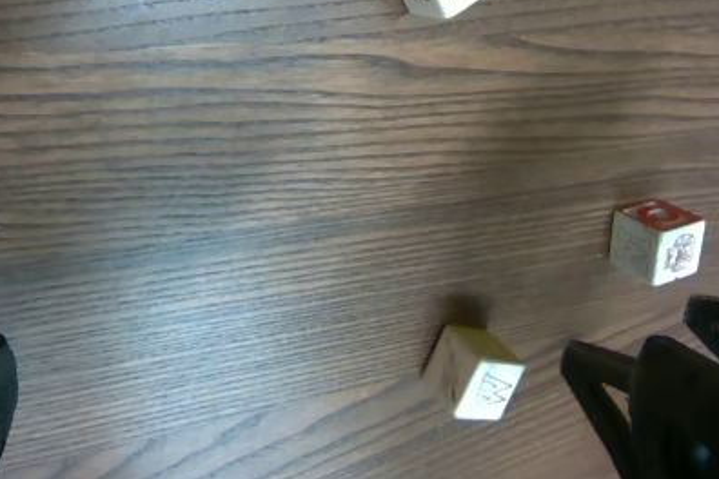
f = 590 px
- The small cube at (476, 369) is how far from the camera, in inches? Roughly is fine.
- approximately 10 in
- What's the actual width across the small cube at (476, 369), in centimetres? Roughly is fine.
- approximately 4 cm
